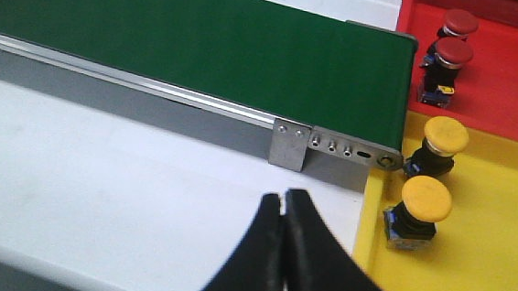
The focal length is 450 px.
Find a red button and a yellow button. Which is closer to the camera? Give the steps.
Red button: at (455, 50), depth: about 45.8 cm
Yellow button: at (426, 197), depth: about 34.4 cm
Compare the depths: 34.4 < 45.8
Answer: yellow button
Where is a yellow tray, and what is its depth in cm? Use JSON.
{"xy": [498, 270], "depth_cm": 39.0}
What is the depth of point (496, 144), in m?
0.454
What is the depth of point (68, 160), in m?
0.417
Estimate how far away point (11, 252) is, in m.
0.360
